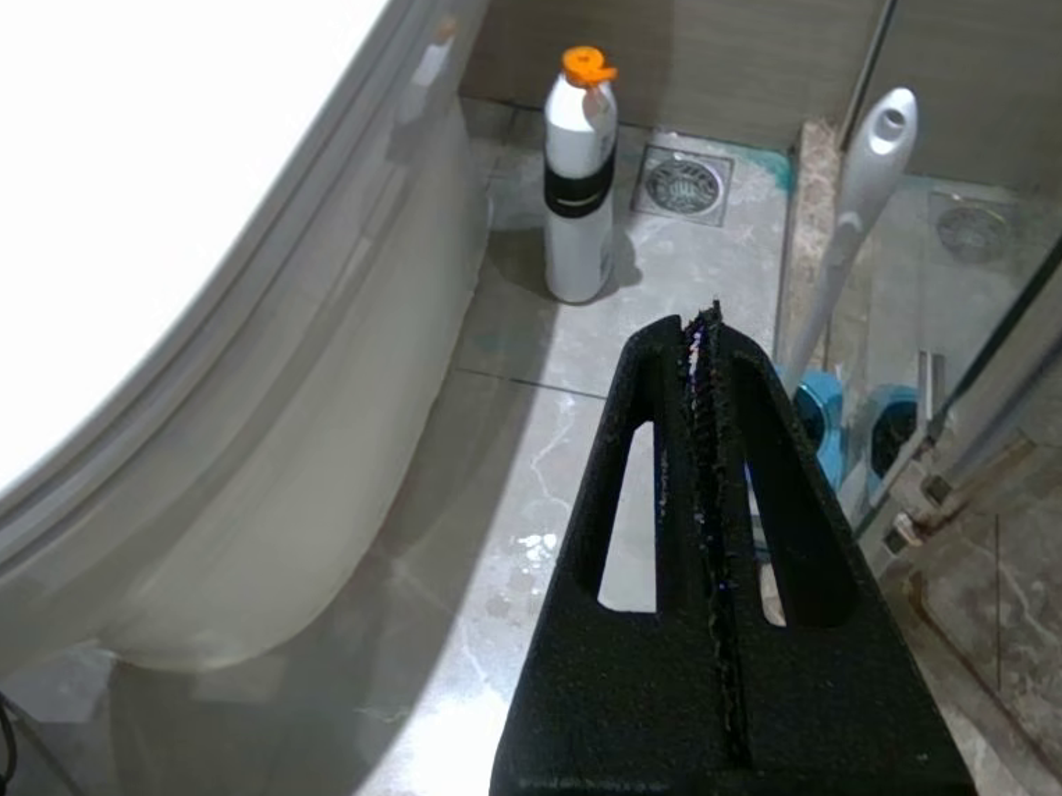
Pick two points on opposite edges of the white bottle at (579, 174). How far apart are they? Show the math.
Real size ≈ 5.8 cm
Edges: (544, 174), (613, 174)
Apparent size = 613 - 544 = 69 px
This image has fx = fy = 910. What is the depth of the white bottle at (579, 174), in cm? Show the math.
Depth = focal length · real size / apparent size = 910 · 5.8 / 69 = 76.5 cm
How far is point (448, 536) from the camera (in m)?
0.772
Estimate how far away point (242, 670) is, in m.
0.713
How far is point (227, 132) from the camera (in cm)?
39.0
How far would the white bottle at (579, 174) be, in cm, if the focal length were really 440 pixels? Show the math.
Depth = focal length · real size / apparent size = 440 · 5.8 / 69 = 37.0 cm
